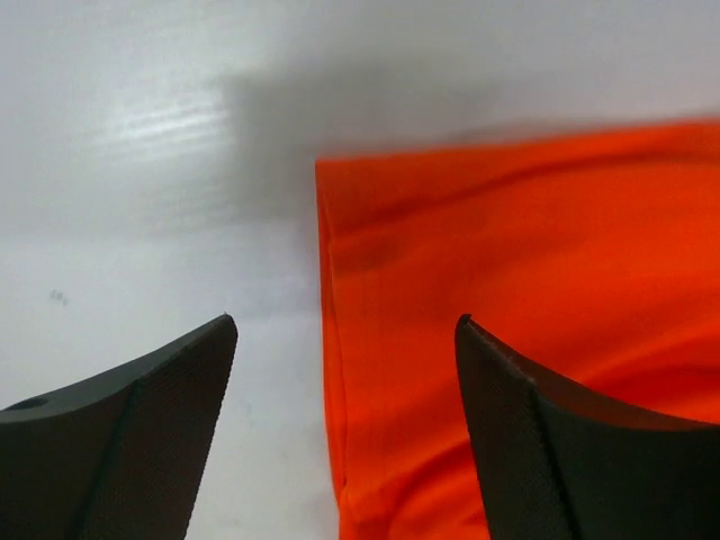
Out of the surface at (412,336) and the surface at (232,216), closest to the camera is the surface at (232,216).
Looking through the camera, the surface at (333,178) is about 17.5 centimeters away.
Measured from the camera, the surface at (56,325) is 19.8 centimeters away.
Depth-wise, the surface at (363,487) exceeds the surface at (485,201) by 6.6 centimeters.
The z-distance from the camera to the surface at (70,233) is 17.9 centimeters.
